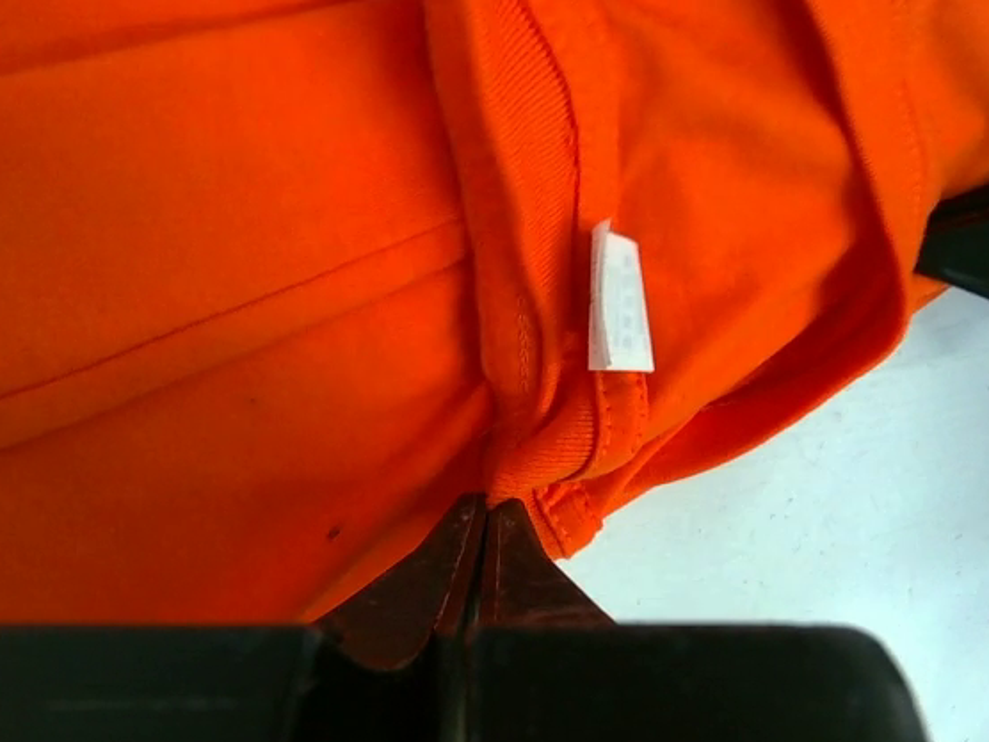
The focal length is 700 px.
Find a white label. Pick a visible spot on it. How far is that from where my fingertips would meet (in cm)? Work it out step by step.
Where the fingertips would meet: at (489, 512), depth ~ 14.9 cm
White label: at (619, 299), depth ~ 13.1 cm
Ahead = object depth - fingertip depth = 13.1 - 14.9 = -1.8 cm
Right of the fingertips ~ 2.5 cm
Down from the fingertips ~ -4.2 cm
Total distance = sqrt(ahead**2 + right**2 + down**2) = sqrt((-1.8)**2 + 2.5**2 + (-4.2)**2) = 5.2 cm
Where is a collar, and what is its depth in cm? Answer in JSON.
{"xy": [525, 214], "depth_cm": 12.1}
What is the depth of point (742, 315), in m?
0.149
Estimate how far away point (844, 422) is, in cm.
23.2
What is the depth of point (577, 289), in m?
0.132
